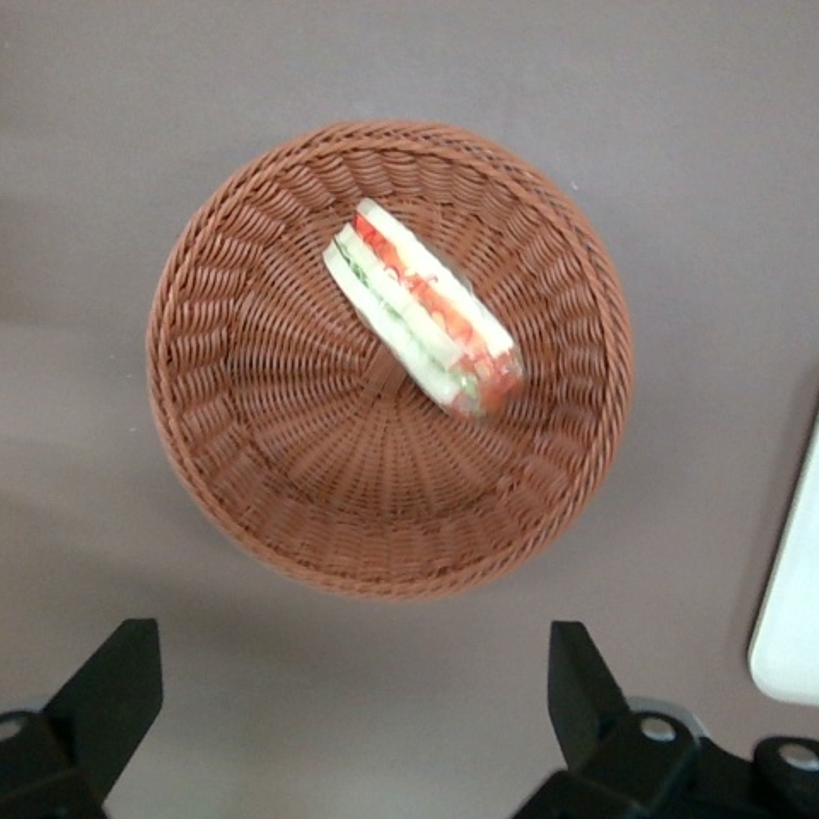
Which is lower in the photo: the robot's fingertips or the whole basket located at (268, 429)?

In the photo, the robot's fingertips appear lower than the whole basket located at (268, 429).

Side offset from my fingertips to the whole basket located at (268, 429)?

3 inches left.

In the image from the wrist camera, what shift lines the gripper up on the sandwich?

1 inch right, then 3 inches up.

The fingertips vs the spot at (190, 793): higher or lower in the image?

The fingertips are higher in the image.

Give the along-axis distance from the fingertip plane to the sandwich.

8 inches.

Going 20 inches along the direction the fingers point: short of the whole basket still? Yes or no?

No.

